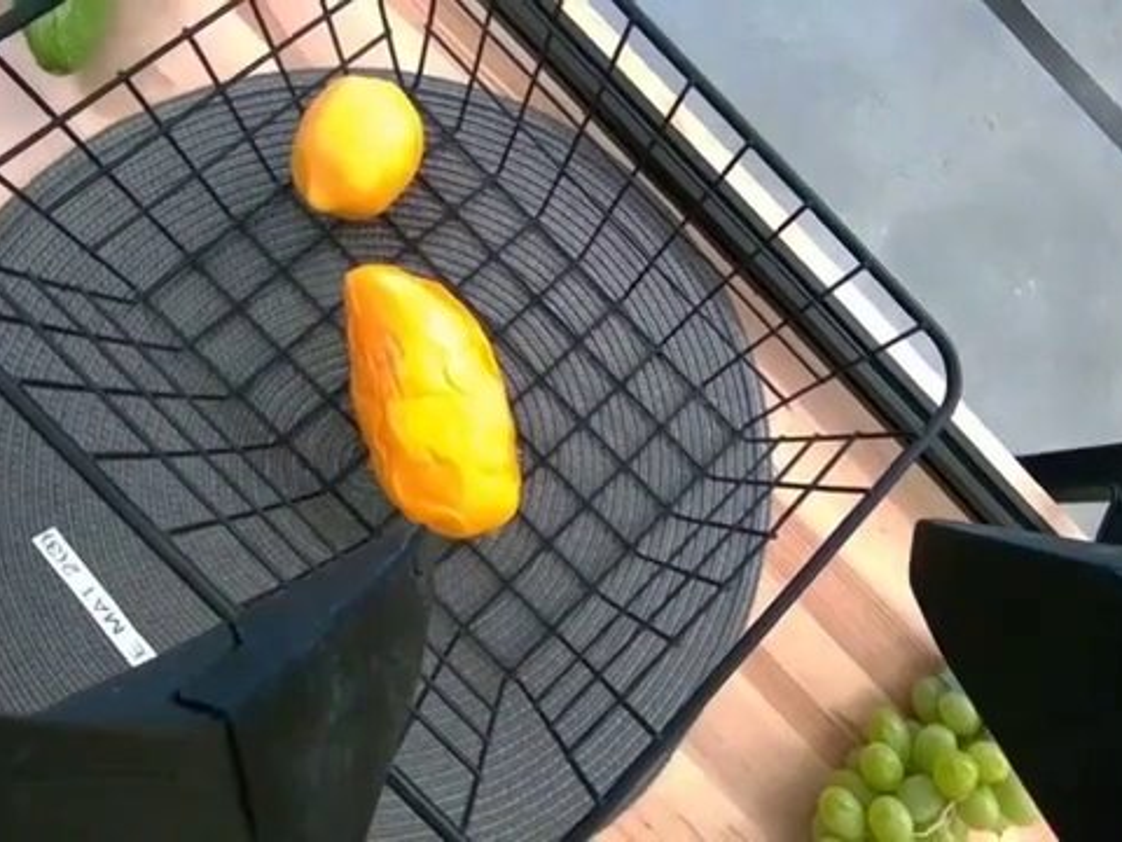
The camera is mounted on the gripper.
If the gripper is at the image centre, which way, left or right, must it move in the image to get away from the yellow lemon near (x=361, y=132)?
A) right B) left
A
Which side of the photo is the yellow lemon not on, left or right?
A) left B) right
B
